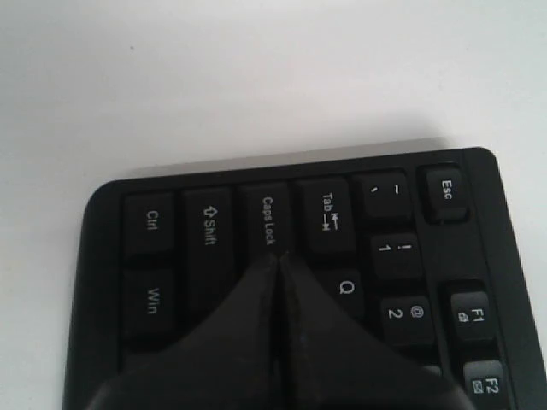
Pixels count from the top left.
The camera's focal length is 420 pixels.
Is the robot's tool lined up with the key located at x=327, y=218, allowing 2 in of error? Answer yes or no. yes
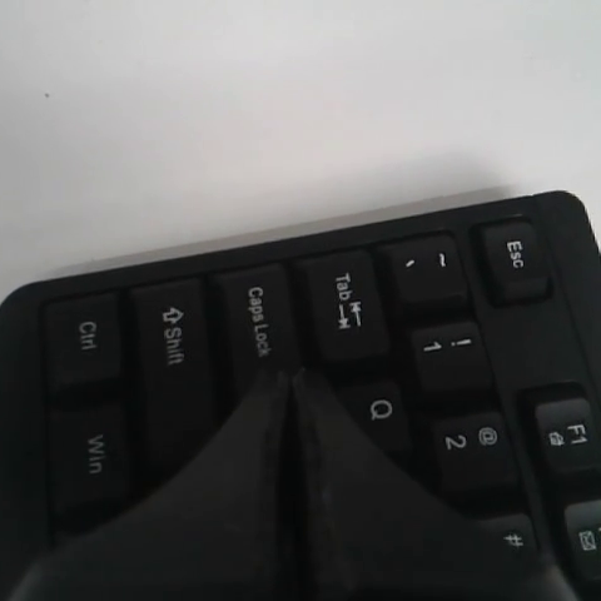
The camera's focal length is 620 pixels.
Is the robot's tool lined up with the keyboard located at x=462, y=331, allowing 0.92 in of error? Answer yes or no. no
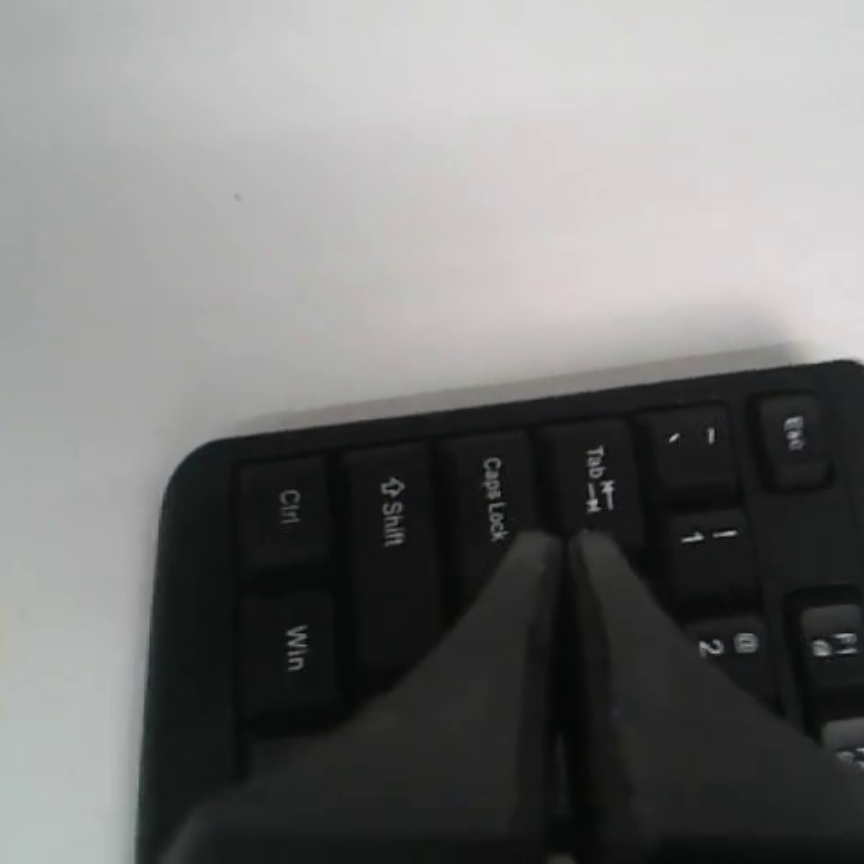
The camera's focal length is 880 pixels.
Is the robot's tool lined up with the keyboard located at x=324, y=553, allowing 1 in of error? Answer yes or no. no
